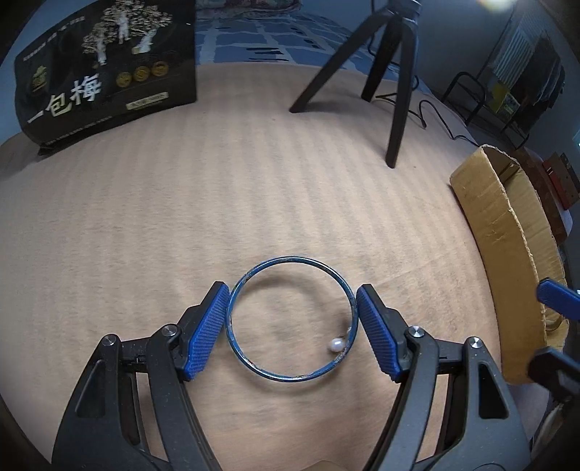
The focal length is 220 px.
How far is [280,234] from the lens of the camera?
5.71 inches

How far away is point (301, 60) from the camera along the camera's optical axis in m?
0.330

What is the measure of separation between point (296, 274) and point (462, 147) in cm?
36.1

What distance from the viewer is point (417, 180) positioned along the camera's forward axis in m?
0.201

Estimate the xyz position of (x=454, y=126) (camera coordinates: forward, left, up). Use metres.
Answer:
(0.317, -0.321, 0.201)

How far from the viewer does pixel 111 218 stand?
0.412 feet

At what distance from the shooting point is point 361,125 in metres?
0.228

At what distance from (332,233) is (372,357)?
8.8 cm

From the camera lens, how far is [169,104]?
187mm

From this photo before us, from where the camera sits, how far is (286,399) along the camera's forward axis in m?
0.097

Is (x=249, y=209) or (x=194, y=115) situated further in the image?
(x=194, y=115)

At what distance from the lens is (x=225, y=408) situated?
0.291ft

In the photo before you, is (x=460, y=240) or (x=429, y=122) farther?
(x=429, y=122)

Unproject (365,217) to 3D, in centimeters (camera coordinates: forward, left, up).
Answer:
(16.4, -5.7, 0.8)

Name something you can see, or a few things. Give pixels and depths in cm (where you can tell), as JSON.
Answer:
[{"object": "box wall", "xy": [504, 254]}, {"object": "blue metal bangle", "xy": [292, 319]}, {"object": "black printed bag", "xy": [105, 69]}, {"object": "small white pearl stud", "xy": [336, 345], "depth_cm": 11.3}]

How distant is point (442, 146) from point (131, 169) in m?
0.375

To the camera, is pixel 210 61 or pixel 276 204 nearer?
pixel 276 204

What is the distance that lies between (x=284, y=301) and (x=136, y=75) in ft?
0.795
